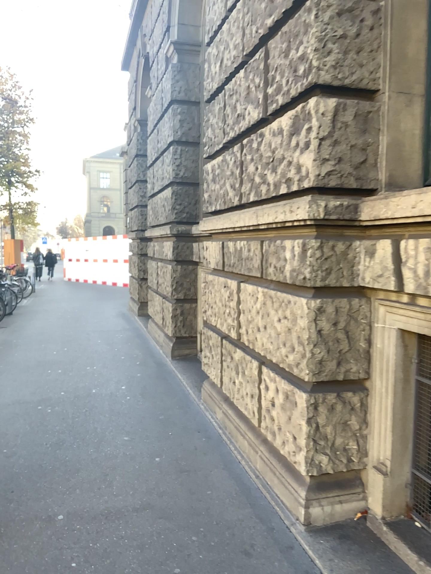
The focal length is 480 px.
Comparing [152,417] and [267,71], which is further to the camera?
[152,417]

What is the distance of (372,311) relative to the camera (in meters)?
2.53

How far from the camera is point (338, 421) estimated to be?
2.60m

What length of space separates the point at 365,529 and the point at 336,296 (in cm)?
122

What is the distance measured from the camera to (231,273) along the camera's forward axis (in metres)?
3.74

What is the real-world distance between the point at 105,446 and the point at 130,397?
1157 millimetres

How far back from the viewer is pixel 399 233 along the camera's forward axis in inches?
90.6

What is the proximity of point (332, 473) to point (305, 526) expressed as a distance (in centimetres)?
31

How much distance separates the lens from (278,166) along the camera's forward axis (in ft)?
9.02

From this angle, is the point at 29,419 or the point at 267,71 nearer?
the point at 267,71

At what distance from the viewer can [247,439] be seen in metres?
3.46

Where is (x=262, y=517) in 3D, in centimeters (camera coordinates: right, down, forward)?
(27, 134, 270)

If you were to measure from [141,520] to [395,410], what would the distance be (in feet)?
5.01

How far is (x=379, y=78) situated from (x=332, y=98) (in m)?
0.28

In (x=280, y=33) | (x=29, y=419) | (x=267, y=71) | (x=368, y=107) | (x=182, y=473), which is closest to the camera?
(x=368, y=107)

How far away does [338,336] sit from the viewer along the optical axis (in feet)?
8.40

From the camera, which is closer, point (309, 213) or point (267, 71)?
point (309, 213)

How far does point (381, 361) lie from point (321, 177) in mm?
1001

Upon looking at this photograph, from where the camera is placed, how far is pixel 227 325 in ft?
12.5

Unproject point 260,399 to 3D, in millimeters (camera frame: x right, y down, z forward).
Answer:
(300, 775, 3139)

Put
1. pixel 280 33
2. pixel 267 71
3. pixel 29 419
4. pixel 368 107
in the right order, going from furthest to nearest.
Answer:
pixel 29 419 > pixel 267 71 > pixel 280 33 > pixel 368 107

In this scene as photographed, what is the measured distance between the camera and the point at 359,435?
8.55ft

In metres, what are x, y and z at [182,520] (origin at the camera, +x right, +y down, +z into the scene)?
(-0.18, 1.35, 2.71)
